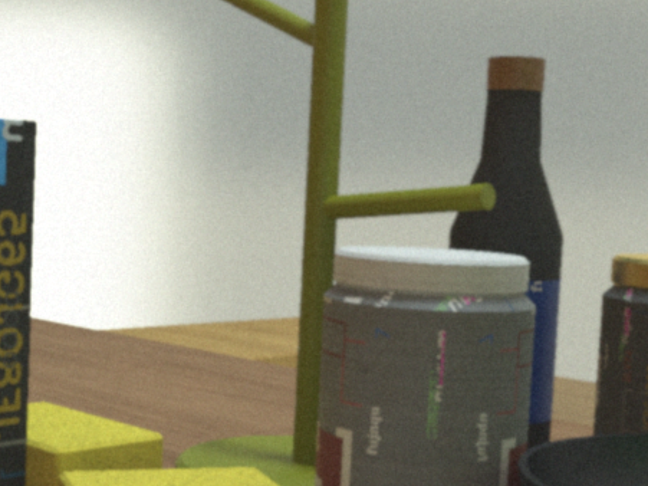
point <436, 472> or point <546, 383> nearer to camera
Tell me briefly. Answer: Closer: point <436, 472>
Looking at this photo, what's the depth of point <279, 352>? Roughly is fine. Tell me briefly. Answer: About 71 in.
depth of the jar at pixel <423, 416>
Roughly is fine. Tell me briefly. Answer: Estimated at 20 in.
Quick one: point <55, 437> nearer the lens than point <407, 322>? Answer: no
